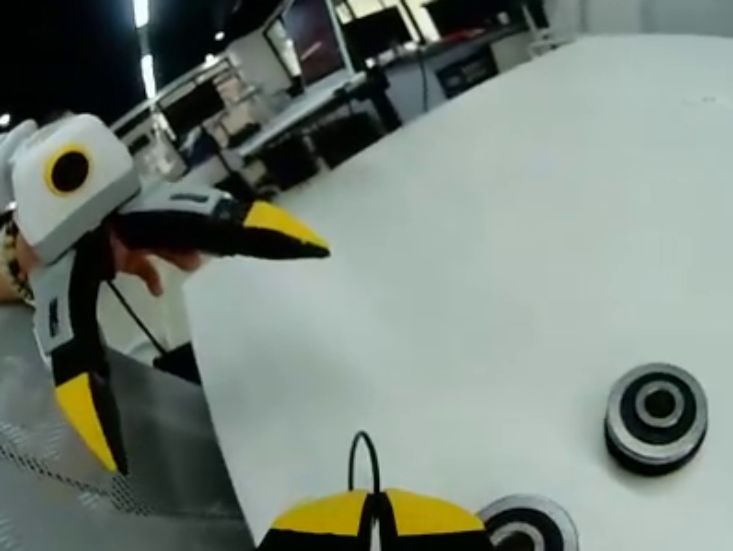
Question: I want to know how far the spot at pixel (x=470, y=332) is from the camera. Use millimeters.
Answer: Approx. 208 mm

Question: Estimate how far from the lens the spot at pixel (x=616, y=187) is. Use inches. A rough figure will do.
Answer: Approx. 10 in

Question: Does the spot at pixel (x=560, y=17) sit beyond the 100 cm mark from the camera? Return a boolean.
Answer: True

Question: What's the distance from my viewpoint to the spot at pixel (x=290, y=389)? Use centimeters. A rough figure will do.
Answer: Approx. 24 cm

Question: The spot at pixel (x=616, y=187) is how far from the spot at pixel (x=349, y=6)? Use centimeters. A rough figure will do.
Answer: Approx. 447 cm

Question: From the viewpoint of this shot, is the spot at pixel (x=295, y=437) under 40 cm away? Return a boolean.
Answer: True

